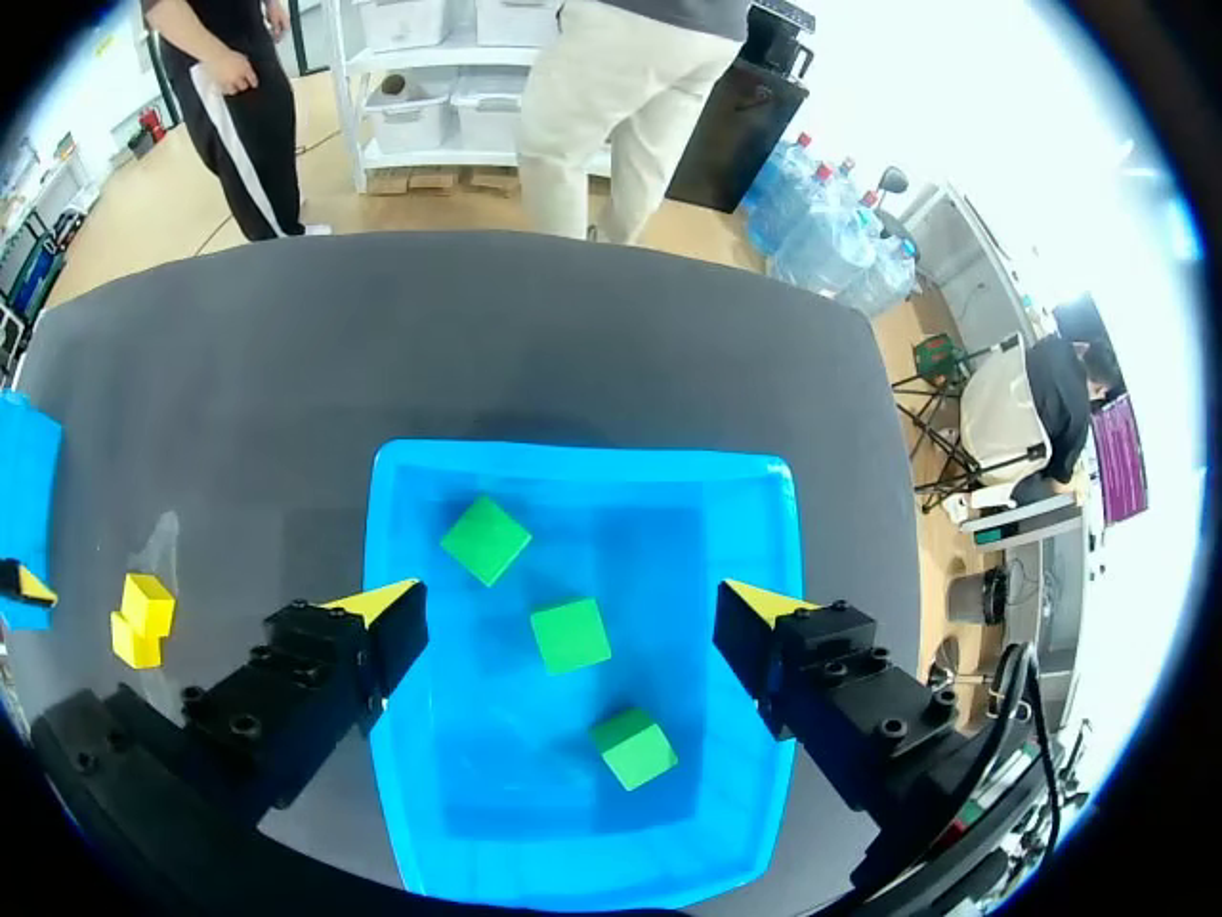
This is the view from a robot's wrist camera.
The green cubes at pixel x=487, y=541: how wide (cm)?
About 3.0 centimeters.
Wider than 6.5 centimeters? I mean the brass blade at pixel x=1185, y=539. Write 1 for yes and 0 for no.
Not in the image.
